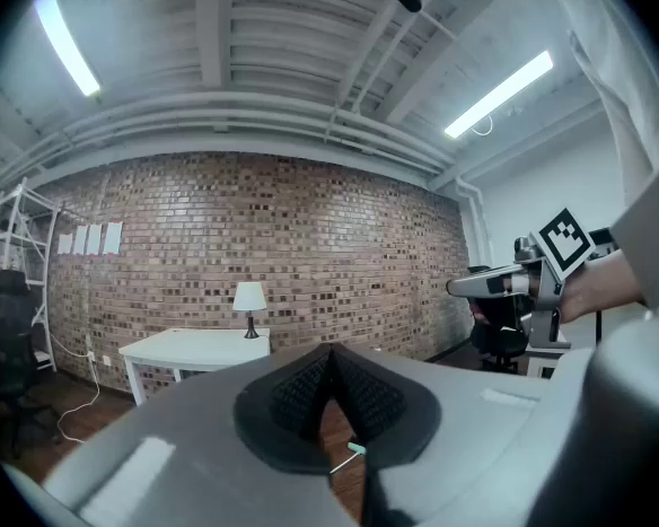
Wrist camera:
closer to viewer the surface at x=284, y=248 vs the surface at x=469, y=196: surface at x=284, y=248
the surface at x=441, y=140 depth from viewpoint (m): 1.84
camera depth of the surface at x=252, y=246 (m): 1.34
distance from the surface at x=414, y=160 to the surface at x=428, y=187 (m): 0.49
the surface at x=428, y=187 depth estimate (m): 2.26
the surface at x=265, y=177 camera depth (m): 1.45
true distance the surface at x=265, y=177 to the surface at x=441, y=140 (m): 2.44
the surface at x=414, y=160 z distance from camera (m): 2.01
